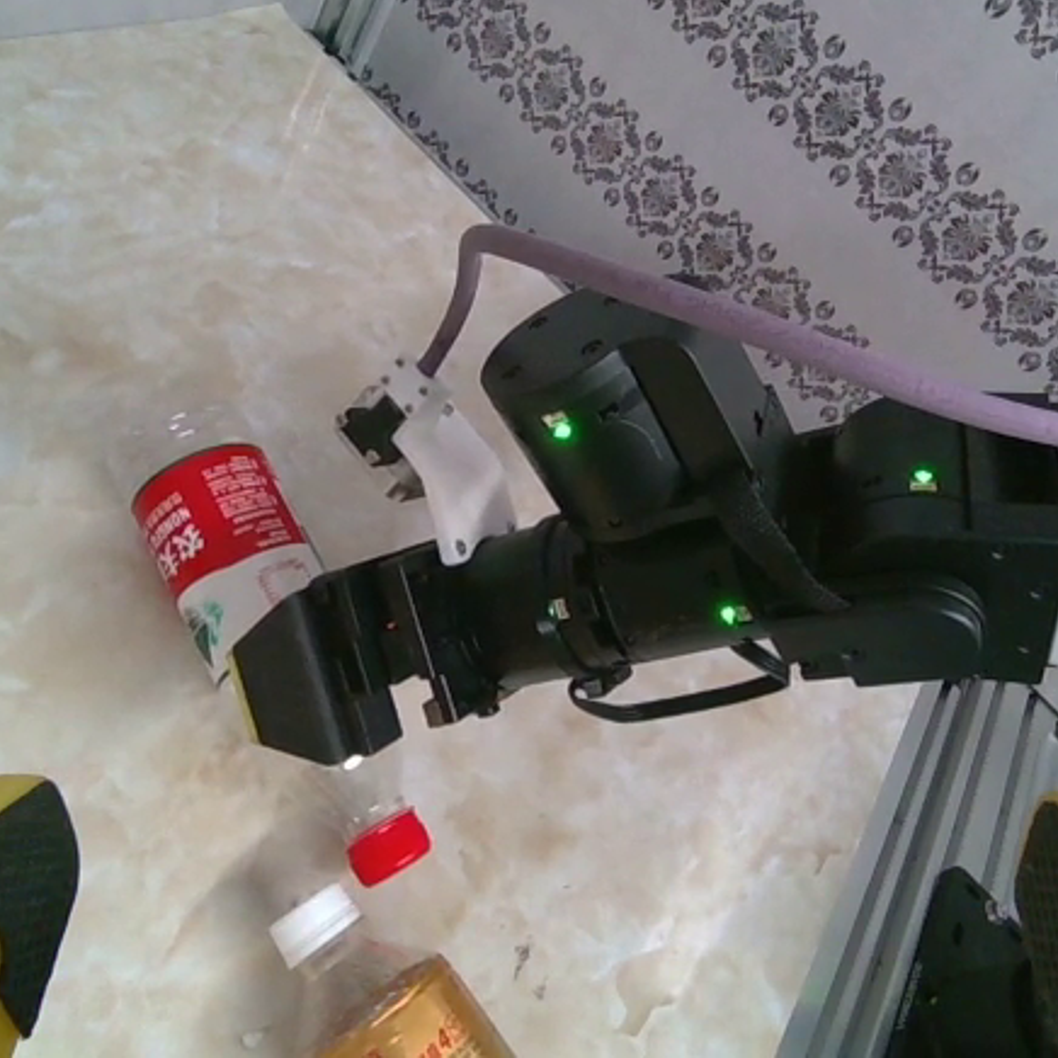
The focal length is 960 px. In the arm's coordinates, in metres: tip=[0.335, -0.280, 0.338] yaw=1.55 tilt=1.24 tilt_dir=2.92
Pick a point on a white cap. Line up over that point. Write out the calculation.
White cap: pixel (319, 918)
Spot straight below the gripper: below the image
Offset right in the image ≈ 0.064 m
Offset up in the image ≈ 0.074 m
Image right, in the arm's axes = (cos(yaw), sin(yaw)) = (cos(1.55), sin(1.55)) = (0.021, 1.000)
Image up, in the arm's axes = (-sin(yaw), cos(yaw)) = (-1.000, 0.021)
Move = offset right * image right + offset up * image up = 0.064 * (0.021, 1.000) + 0.074 * (-1.000, 0.021) = (-0.073, 0.066) m
Target = tip + move = (0.335, -0.280) + (-0.073, 0.066) = (0.262, -0.214) m
Length of the move = sqrt((-0.073)^2 + 0.066^2) = 0.098 m
Lined up to begin with (within 0.02 m)? 0.098 >= 0.02, so no
